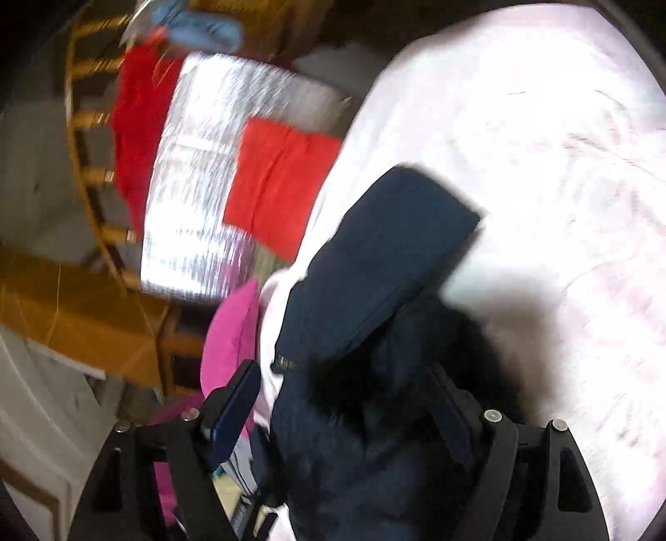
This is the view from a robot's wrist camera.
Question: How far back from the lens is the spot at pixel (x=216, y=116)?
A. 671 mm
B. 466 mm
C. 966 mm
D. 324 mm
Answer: A

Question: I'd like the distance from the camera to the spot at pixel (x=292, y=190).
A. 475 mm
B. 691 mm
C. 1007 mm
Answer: B

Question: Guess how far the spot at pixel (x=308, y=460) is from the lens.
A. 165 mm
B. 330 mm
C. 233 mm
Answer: B

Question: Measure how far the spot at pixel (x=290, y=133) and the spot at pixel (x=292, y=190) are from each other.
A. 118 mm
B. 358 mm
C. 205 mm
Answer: C

